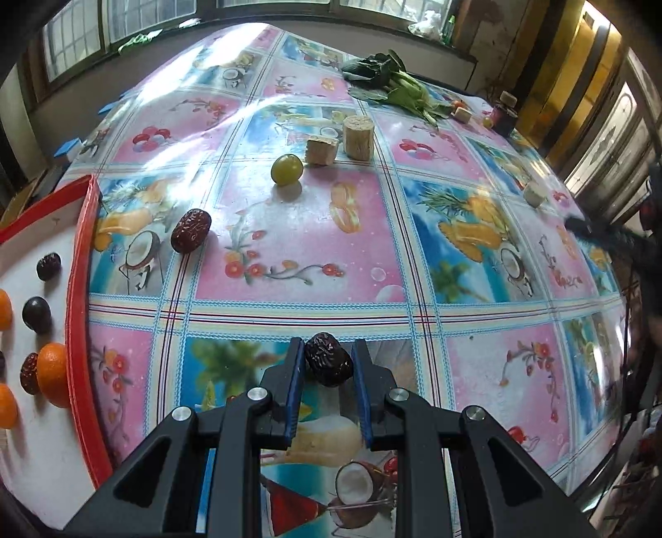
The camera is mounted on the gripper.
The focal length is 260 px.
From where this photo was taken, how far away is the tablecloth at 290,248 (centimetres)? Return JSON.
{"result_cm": 15.8}

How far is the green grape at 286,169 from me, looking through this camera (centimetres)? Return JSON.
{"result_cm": 17.3}

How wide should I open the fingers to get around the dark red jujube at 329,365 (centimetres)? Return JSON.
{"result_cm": 1.9}

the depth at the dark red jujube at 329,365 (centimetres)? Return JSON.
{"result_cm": 11.0}

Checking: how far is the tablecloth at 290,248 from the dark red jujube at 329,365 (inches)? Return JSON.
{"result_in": 3.1}

